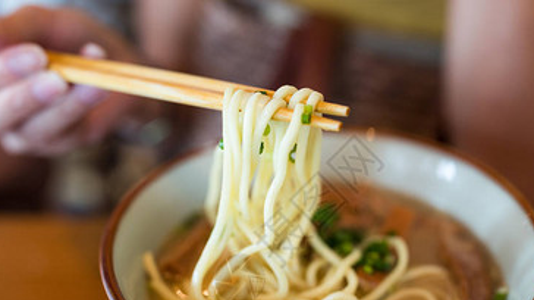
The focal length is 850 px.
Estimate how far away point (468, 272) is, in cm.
38.9
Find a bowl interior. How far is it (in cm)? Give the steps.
Pixel: (351, 166)
Edge pixels: (125, 211), (524, 211)
Span in pixels = 524 − 125 = 399 px
Physical span ≈ 18.8 cm
Distance from the camera = focal length × physical span / span in pixels = 850 × 18.8 / 399 = 40.1 cm
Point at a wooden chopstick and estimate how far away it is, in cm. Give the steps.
Pixel: (167, 84)
Edge pixels: (50, 63), (346, 113)
Span in pixels = √((346 − 50)² + (113 − 63)²) = 300 px
Physical span ≈ 12.9 cm
Distance from the camera = focal length × physical span / span in pixels = 850 × 12.9 / 300 = 36.5 cm
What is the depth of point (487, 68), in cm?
49.7
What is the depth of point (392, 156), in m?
0.424
